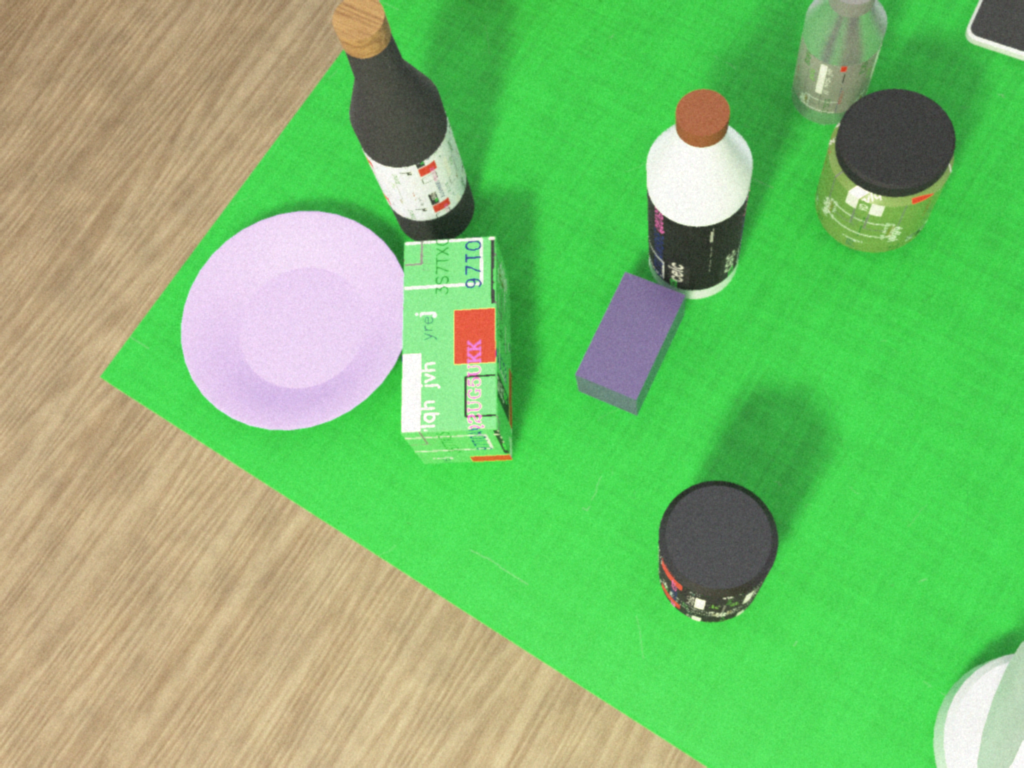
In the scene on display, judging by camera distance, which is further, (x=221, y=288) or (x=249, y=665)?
(x=249, y=665)

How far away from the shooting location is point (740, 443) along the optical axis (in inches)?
30.12

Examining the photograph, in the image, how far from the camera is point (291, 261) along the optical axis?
84.5cm

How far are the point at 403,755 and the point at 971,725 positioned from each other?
0.88 m

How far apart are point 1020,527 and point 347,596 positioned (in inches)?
37.08

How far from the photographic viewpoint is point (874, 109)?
72.8 cm

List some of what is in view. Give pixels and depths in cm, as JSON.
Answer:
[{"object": "jar", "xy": [885, 170], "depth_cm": 71.3}, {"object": "plate", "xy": [294, 320], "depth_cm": 83.2}]

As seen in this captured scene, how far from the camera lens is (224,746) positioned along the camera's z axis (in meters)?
1.43

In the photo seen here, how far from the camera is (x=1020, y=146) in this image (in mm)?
809

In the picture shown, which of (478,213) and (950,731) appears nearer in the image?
(950,731)

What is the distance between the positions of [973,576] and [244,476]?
41.59 inches

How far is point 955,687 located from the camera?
684 millimetres

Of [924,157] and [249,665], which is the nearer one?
[924,157]

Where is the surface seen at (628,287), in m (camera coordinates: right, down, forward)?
(0.080, -0.066, 0.773)

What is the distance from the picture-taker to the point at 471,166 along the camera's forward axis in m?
0.86

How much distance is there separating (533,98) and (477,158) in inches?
2.58

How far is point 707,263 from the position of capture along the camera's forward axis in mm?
747

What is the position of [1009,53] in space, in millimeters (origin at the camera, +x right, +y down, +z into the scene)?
(365, -243, 829)
